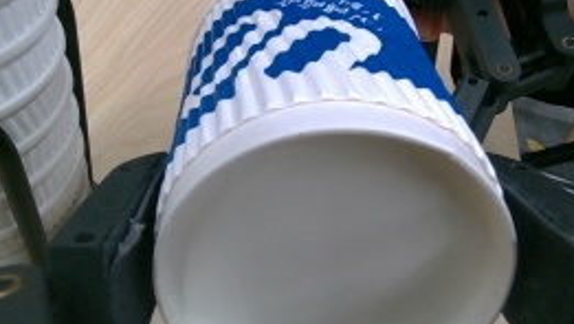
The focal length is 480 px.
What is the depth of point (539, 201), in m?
0.078
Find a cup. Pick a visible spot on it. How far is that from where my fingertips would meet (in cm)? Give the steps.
Where the fingertips would meet: pixel (316, 181), depth ≈ 11.2 cm
Cup: pixel (335, 254), depth ≈ 7.8 cm
Ahead = object depth − fingertip depth = 7.8 − 11.2 = -3.4 cm
Right of the fingertips ≈ 0.0 cm
Down from the fingertips ≈ 1.0 cm
Straight-line distance = √(ahead² + right² + down²) = √((-3.4)² + 0.0² + 1.0²) = 3.5 cm
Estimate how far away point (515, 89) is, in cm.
15.2
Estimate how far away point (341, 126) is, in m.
0.063
